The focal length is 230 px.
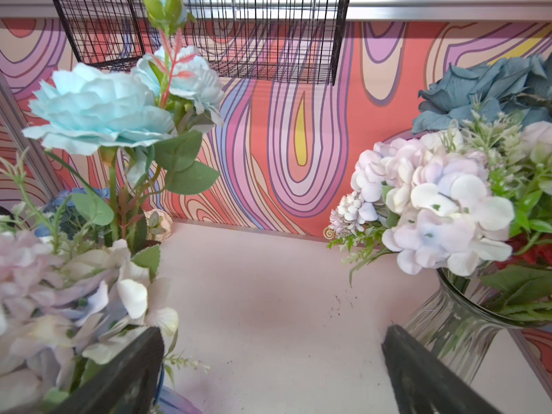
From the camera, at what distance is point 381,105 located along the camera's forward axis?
0.46m

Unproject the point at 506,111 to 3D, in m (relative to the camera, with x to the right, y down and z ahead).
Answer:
(0.211, -0.082, 0.215)

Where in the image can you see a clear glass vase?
(457, 329)

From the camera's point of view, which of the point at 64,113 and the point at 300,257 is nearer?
the point at 64,113

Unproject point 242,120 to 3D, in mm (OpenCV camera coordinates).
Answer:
(-78, -184, 524)

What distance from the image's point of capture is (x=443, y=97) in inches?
9.90

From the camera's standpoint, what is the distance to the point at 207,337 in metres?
0.41

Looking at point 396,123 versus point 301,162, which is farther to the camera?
point 301,162

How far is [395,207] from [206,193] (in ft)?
1.78

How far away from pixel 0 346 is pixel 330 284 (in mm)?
473

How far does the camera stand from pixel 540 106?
0.20 metres

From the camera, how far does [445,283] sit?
0.806 feet

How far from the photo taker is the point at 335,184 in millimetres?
558

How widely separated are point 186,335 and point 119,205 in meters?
0.33

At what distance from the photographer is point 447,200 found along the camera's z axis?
0.505 feet

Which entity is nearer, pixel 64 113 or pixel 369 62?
pixel 64 113

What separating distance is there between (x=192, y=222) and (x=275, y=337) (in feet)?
1.32

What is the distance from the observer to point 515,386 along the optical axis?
14.03 inches
